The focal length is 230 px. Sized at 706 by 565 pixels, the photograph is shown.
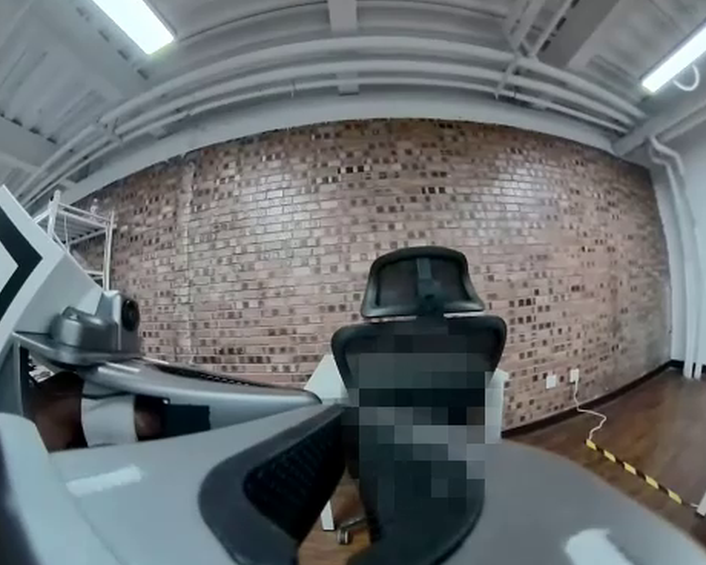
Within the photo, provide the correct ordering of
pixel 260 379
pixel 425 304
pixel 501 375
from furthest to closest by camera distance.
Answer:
pixel 260 379, pixel 501 375, pixel 425 304

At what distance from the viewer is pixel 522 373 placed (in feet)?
4.330

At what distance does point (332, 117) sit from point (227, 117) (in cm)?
86.5

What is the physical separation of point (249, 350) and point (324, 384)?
2.502 feet

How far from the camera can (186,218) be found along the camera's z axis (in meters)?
1.477

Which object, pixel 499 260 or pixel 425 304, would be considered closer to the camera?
pixel 425 304

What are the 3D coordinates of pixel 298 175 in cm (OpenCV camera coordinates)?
(-36.6, -72.2, 147.3)

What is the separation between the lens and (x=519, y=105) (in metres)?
1.466

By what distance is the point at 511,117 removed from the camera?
146.1 centimetres

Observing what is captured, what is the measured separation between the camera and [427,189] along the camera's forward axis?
144.2cm

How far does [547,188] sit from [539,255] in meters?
0.570

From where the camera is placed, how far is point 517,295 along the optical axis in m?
1.363

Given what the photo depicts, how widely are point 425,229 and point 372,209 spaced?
14.27 inches

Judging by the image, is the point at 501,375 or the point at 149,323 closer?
the point at 501,375

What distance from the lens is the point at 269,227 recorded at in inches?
57.06

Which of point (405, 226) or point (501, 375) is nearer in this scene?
point (501, 375)

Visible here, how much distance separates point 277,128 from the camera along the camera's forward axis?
1499mm

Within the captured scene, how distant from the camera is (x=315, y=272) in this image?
141.8 centimetres

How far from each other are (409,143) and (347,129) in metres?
0.444

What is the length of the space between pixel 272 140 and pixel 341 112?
0.542 metres

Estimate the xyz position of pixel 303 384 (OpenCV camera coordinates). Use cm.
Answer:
(-31.5, 64.4, 137.1)

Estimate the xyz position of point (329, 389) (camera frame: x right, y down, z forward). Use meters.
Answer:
(-0.089, 0.402, 0.823)

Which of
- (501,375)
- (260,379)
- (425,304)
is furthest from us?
(260,379)
